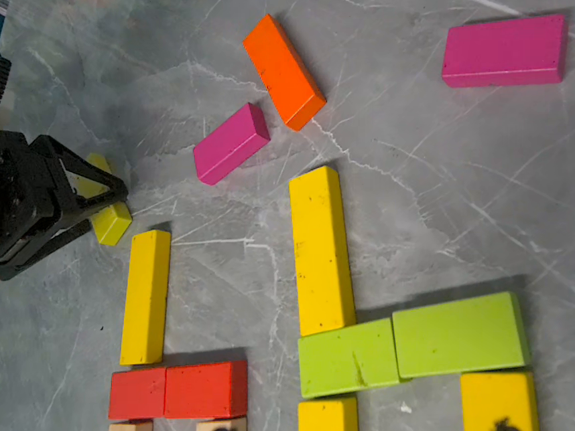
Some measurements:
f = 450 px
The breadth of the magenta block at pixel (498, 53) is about 1.3 inches.
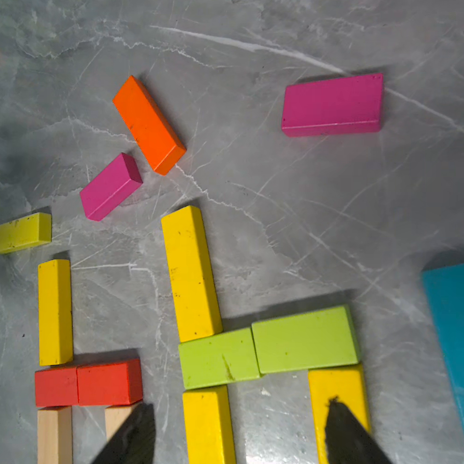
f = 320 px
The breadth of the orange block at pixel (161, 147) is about 1.3 inches.
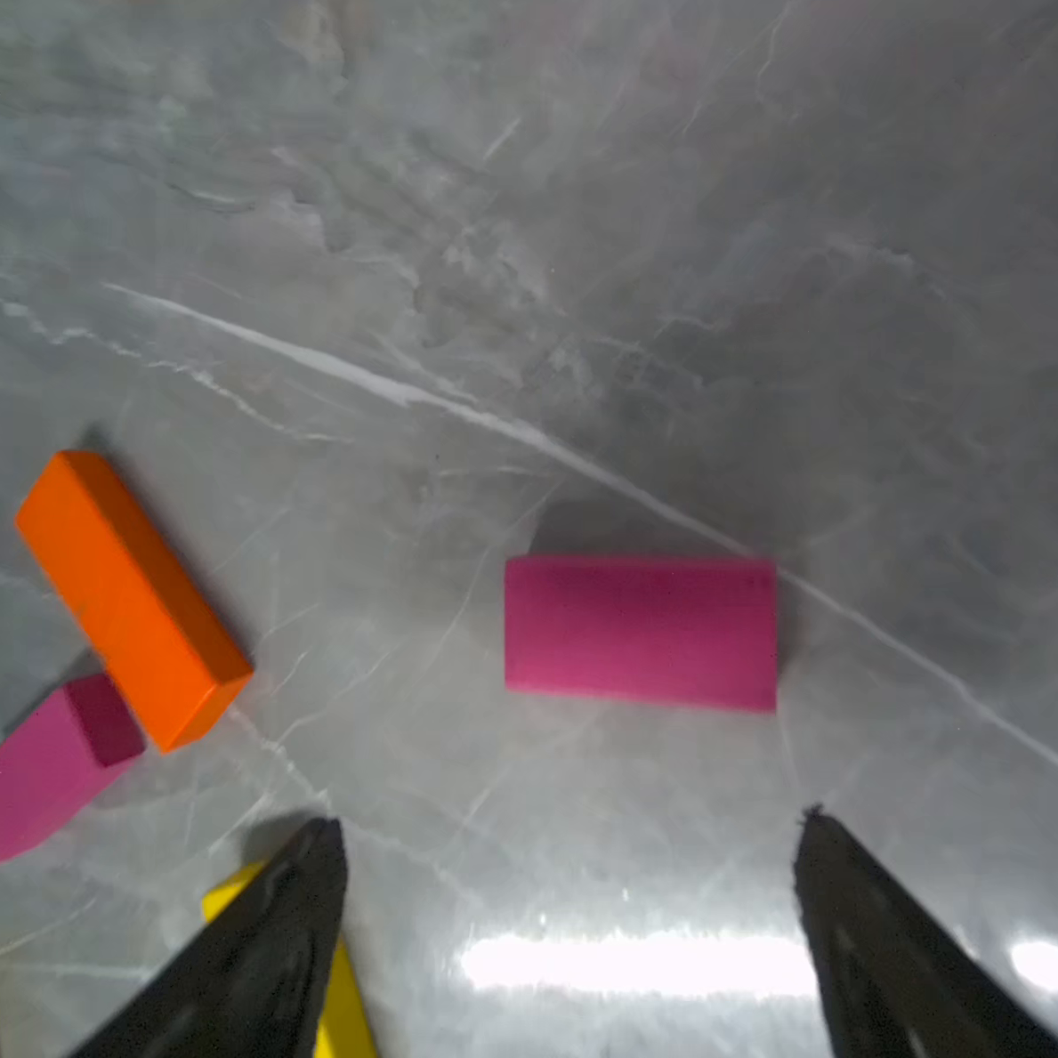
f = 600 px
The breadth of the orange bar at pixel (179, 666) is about 1.3 inches.
